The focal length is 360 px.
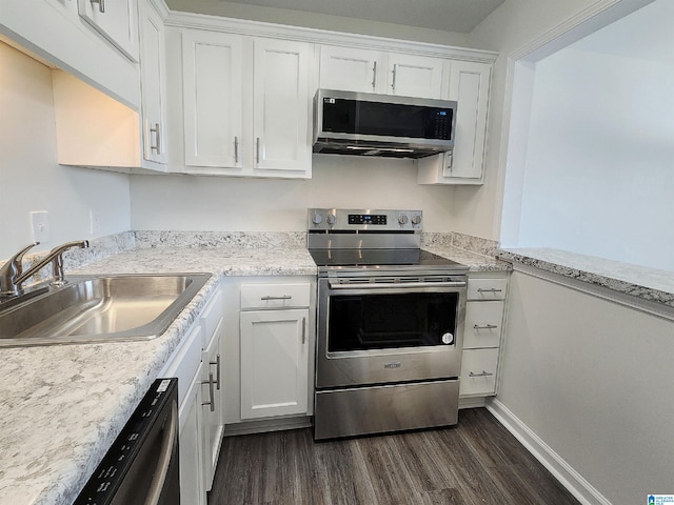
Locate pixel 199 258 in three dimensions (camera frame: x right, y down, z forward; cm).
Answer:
(-75, 3, 194)

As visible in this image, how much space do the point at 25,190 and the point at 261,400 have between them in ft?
4.47

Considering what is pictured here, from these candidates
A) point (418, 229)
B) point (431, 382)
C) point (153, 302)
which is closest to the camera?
point (153, 302)

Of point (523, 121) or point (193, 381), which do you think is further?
point (523, 121)

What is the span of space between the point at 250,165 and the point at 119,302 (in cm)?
100

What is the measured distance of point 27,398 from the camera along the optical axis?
614 millimetres

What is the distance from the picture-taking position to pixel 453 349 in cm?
200

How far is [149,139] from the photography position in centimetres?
166

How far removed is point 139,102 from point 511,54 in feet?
6.59

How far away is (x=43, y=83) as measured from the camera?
1.37m

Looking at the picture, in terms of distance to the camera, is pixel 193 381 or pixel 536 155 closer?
pixel 193 381

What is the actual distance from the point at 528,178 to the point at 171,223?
7.46 ft

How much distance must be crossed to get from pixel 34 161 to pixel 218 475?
1.50 metres

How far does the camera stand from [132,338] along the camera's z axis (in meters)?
0.87

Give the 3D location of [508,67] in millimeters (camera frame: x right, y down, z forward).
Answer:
(1004, -1085, 2100)

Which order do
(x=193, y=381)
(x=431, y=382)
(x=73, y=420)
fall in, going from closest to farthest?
1. (x=73, y=420)
2. (x=193, y=381)
3. (x=431, y=382)

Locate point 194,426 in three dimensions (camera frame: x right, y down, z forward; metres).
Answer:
(-0.47, 0.57, 1.17)

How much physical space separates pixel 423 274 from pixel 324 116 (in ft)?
3.25

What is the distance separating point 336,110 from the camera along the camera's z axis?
1905 mm

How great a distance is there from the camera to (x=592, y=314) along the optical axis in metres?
1.55

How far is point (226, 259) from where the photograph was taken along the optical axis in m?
1.95

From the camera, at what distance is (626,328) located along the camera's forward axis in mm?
1391
